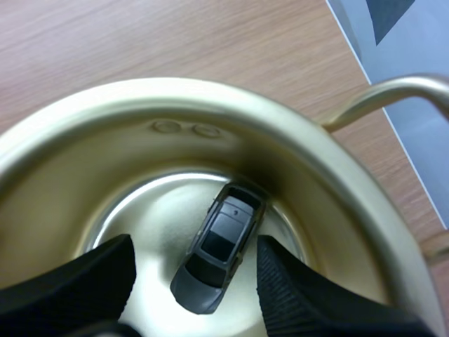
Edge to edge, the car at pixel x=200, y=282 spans 2.3 cm.
